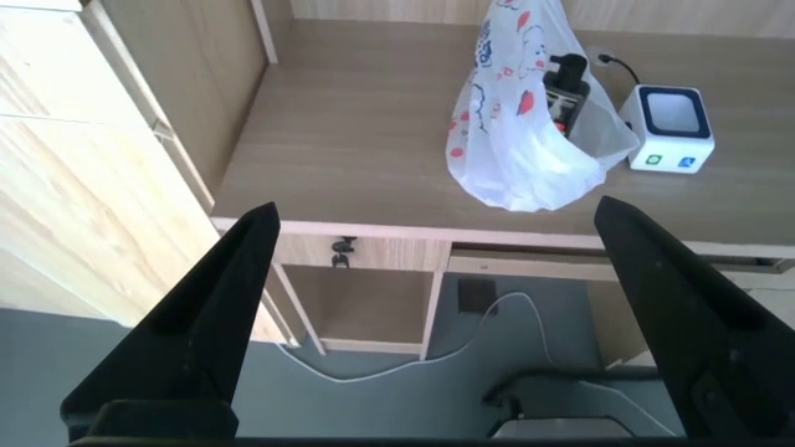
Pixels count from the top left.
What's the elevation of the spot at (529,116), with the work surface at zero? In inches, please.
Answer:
Approx. 4.9 inches
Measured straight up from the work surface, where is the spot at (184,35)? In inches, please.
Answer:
Approx. 6.0 inches
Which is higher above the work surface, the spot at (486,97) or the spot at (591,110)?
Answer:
The spot at (486,97)
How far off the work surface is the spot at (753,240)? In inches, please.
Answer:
Approx. 0.0 inches
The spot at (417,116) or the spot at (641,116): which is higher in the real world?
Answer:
The spot at (641,116)
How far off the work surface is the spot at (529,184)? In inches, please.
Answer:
Approx. 2.4 inches
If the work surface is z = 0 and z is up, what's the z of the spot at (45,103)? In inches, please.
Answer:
Approx. 5.1 inches
